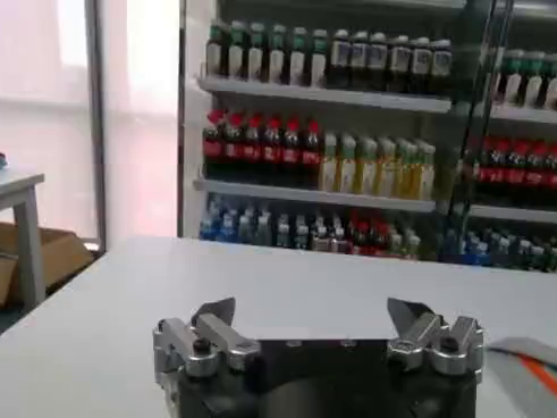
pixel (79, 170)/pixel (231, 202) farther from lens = pixel (79, 170)
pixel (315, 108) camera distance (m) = 1.6
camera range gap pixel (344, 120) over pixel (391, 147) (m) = 0.3
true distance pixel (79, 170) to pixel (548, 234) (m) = 2.3
